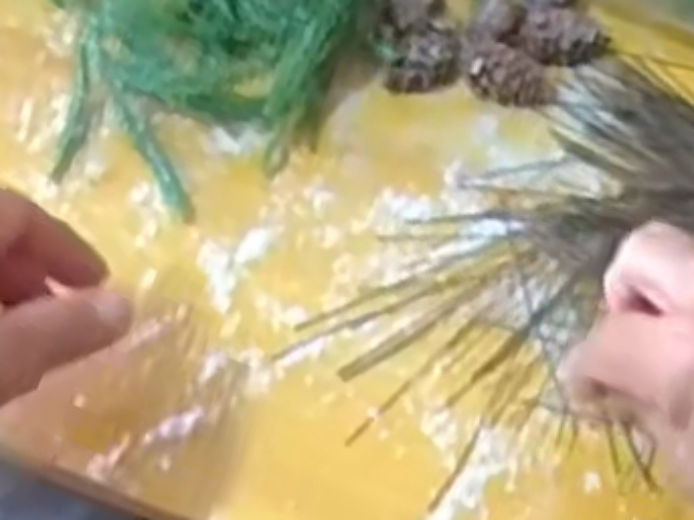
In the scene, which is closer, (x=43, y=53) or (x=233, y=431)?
(x=233, y=431)

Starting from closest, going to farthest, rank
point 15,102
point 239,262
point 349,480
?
1. point 349,480
2. point 239,262
3. point 15,102

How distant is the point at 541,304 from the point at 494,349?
0.076ft

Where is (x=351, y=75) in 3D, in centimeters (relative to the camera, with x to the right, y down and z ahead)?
(0.2, -7.6, 51.1)

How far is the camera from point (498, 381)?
418 millimetres

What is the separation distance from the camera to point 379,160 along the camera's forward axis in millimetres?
486

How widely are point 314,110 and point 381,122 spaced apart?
2.7 centimetres

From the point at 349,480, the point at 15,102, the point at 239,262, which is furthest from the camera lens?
the point at 15,102

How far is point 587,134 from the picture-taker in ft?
1.57

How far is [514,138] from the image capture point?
483 millimetres

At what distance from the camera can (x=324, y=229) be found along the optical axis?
468 millimetres

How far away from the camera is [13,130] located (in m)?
0.51

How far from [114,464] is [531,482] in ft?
0.45

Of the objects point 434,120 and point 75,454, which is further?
point 434,120

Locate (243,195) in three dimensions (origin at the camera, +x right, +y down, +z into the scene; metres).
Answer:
(-0.040, -0.025, 0.482)

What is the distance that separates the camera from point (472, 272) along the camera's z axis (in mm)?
447

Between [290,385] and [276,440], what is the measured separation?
0.02 metres

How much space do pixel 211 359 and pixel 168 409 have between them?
2.3 cm

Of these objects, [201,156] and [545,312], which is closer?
[545,312]

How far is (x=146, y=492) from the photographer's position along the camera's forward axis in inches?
16.08

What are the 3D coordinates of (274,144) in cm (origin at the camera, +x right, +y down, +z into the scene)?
(-2.9, -4.6, 49.2)

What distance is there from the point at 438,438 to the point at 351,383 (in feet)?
0.12

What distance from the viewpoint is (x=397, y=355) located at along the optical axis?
1.414ft
